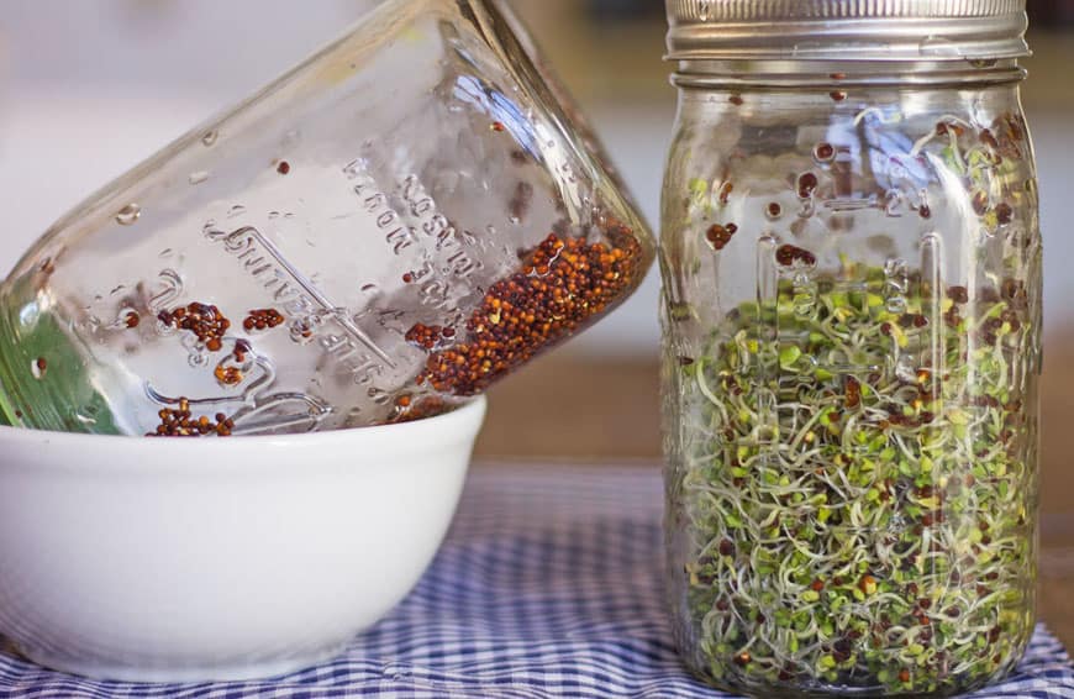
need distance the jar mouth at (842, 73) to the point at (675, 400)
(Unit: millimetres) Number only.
94

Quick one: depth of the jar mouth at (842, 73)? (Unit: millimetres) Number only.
506

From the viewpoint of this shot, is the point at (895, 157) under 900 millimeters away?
Yep.

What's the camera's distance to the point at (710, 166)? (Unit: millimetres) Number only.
525

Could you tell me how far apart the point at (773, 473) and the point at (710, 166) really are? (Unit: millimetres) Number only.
79

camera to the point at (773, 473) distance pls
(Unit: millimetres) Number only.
510

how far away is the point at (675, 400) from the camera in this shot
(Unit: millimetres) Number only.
536

